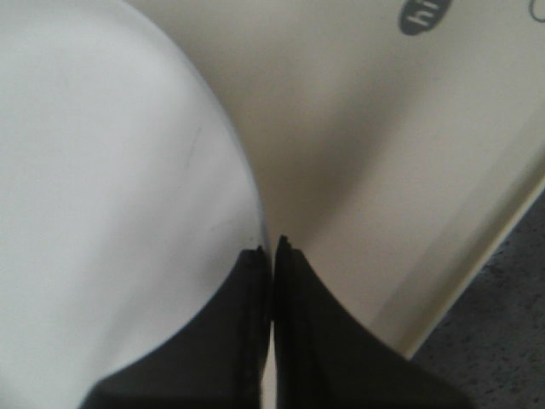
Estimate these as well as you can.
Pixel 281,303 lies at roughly 10.1 cm from the camera.
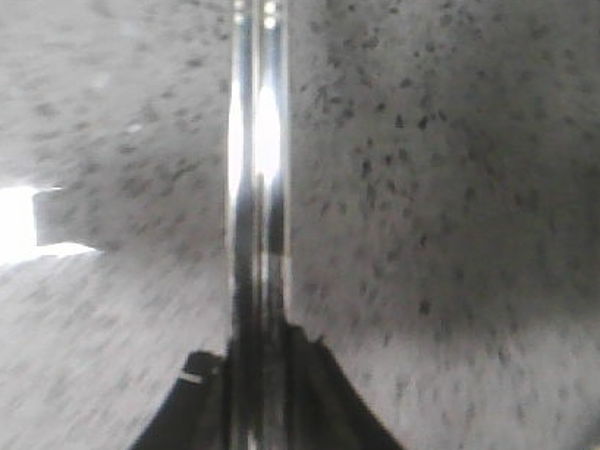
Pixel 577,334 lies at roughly 16.6 cm from the camera.
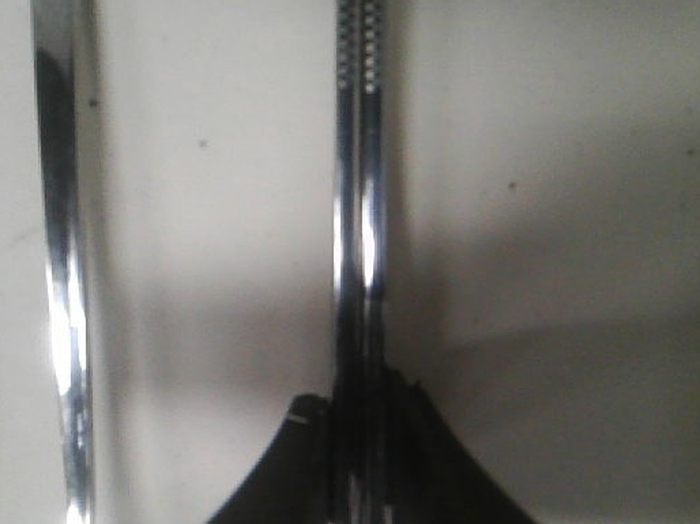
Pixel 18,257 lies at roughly 13.3 cm from the camera.
